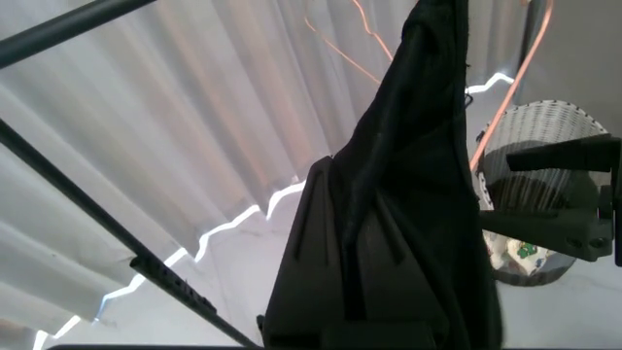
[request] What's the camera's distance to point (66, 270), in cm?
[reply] Depth: 129.0 cm.
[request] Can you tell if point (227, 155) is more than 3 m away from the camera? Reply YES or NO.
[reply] NO
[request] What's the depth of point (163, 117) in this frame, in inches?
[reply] 43.6 in.
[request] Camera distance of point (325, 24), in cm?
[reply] Roughly 118.3 cm from the viewpoint.
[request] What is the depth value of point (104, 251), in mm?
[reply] Its depth is about 1345 mm.
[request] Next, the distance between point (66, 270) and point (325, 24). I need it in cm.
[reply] Just about 143.9 cm.
